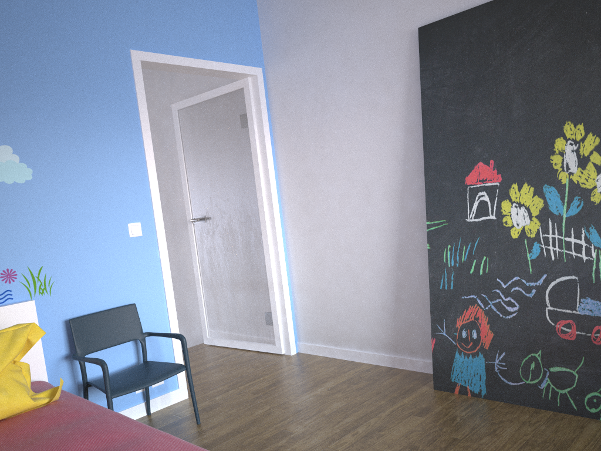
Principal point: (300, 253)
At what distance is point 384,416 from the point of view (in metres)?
2.65

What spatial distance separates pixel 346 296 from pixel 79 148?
75.0 inches

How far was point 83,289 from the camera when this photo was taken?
2819 millimetres

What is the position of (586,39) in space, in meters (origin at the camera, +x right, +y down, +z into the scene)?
(1.27, -0.95, 2.30)

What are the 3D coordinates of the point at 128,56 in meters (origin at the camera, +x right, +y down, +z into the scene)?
(-1.00, -1.15, 3.03)

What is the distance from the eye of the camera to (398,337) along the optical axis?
131 inches

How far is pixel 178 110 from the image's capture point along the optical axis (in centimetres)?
433

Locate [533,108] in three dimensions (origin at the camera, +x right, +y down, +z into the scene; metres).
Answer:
(1.11, -0.69, 2.47)

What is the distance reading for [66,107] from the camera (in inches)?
109

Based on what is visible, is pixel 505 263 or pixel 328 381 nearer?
pixel 505 263

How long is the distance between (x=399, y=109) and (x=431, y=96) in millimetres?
262

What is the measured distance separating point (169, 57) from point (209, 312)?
2119mm

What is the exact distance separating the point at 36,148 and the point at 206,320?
7.27 feet

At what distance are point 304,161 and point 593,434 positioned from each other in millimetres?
2358

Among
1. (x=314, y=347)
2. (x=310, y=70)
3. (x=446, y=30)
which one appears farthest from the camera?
(x=314, y=347)

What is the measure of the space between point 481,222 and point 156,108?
335 cm

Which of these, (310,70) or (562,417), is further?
(310,70)

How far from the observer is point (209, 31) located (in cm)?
345

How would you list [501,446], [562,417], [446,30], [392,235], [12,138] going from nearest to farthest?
[501,446] → [562,417] → [12,138] → [446,30] → [392,235]

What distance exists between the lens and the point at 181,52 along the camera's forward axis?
329 centimetres

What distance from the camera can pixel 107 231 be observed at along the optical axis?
292 centimetres

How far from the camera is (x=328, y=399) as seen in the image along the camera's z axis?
117 inches
